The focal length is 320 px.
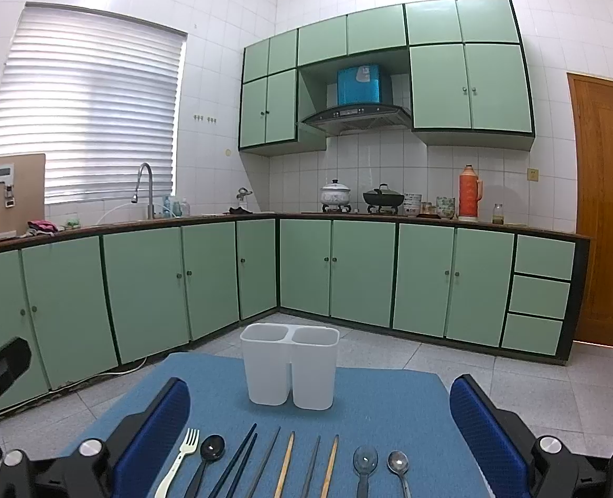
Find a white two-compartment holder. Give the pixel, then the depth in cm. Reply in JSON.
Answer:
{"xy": [290, 367], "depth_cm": 46.9}

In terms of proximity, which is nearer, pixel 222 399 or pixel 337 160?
pixel 222 399

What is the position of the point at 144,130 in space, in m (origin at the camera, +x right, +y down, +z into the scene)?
(-1.133, -0.859, 1.961)

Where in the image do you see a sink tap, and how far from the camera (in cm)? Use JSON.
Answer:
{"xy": [150, 191], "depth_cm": 192.3}

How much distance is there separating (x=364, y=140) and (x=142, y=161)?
1.719 m

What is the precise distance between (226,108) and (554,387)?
10.083 feet

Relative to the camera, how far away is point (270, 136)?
2511 mm

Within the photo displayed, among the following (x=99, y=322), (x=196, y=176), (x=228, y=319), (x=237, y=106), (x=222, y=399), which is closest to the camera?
(x=222, y=399)

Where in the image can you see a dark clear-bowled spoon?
(361, 495)

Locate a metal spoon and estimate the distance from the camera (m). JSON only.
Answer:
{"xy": [403, 490], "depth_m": 0.279}

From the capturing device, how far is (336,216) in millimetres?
2136

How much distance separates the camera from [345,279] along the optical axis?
2151mm

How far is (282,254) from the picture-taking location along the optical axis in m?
2.429

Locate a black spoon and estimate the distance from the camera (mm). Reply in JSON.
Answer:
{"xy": [202, 475], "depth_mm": 305}

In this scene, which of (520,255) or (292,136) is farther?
(292,136)

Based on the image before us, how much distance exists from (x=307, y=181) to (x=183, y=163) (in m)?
1.120

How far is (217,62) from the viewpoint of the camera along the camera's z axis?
7.871ft

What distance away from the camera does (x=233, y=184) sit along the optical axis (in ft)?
8.882

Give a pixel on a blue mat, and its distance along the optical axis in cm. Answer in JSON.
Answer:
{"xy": [387, 401], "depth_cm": 48.0}

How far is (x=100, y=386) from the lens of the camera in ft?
4.137

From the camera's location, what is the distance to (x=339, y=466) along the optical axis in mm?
331

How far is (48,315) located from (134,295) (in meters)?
0.485

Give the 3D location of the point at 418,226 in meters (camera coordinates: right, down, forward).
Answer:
(0.661, -0.145, 1.826)
